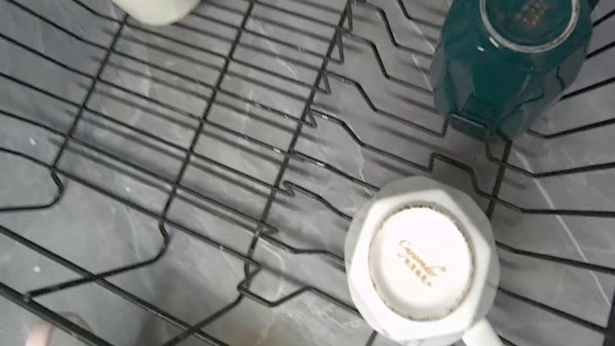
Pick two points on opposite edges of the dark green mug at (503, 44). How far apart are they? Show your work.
Physical span ≈ 7.1 cm
Edges: (443, 24), (580, 71)
Apparent span = sqrt((580 - 443)^2 + (71 - 24)^2) = 145 px
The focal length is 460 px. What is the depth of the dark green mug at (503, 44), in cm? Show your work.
Distance from the camera = focal length * physical span / apparent span = 460 * 7.1 / 145 = 22.5 cm
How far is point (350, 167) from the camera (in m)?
0.356
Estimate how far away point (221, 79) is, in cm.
39.4
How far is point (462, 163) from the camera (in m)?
0.340
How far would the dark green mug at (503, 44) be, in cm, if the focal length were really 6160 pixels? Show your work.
Distance from the camera = focal length * physical span / apparent span = 6160 * 7.1 / 145 = 301.6 cm
